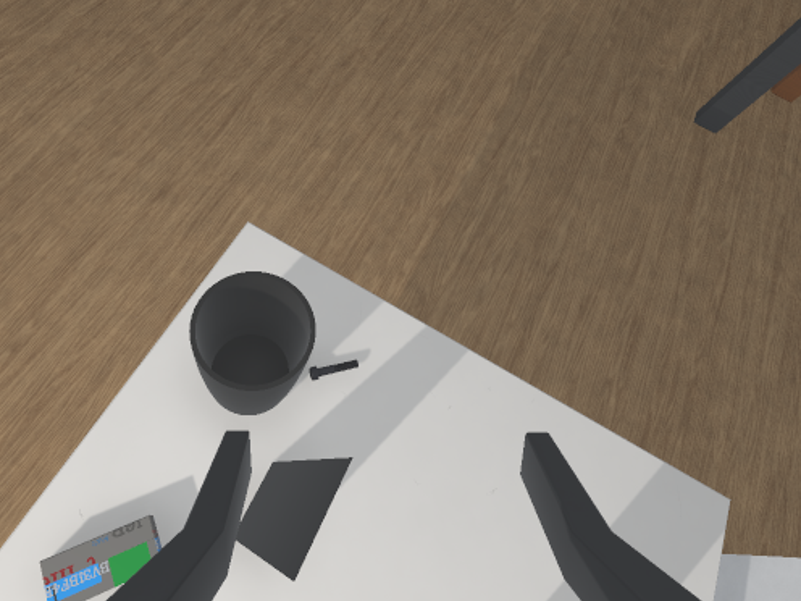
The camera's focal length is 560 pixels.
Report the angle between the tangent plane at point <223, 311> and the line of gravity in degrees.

~2 degrees

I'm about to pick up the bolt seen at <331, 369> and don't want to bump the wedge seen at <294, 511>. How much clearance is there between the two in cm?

~7.7cm

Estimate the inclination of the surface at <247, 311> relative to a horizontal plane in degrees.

~87 degrees

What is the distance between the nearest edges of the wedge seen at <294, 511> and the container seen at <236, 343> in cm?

~4.2cm

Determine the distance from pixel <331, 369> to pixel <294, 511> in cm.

~18.3cm

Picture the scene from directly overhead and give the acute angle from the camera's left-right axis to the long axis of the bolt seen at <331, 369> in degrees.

~18 degrees

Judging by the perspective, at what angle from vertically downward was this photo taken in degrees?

~26 degrees

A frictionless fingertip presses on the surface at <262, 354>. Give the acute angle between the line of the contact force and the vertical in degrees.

~0 degrees

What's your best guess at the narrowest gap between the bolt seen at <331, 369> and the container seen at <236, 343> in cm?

~1.5cm

